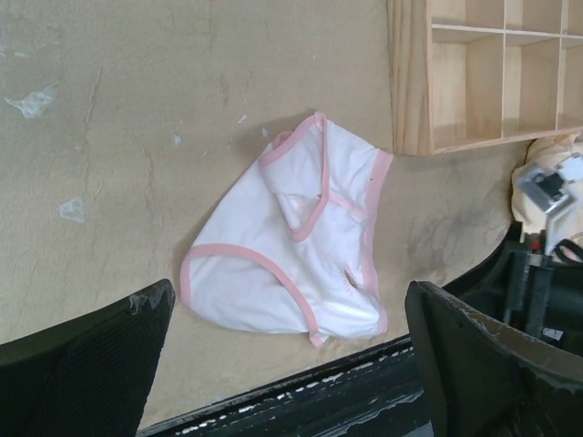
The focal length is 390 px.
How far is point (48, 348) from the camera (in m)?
0.08
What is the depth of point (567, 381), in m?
0.06
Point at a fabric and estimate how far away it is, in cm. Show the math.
Position in the image: (279, 273)
Edge pixels: (282, 332), (289, 132)
Size in pixels = sqrt((289 - 282)^2 + (332 - 132)^2) = 200 px
Real size: about 17.6 cm
Depth = focal length * real size / size in pixels = 390 * 17.6 / 200 = 34.3 cm
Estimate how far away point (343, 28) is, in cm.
35.0
